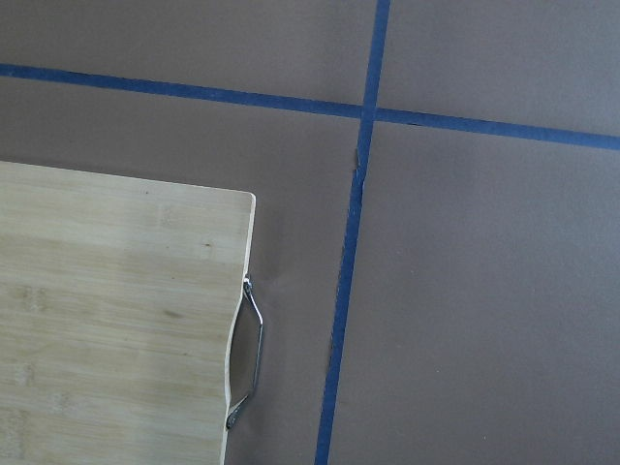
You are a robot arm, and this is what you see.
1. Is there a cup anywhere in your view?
No, there is no cup in view.
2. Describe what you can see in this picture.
A light wooden board with a metal handle on its right edge lies on a grey-brown surface crossed by blue lines.
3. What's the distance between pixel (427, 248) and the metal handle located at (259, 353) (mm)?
roughly 157 mm
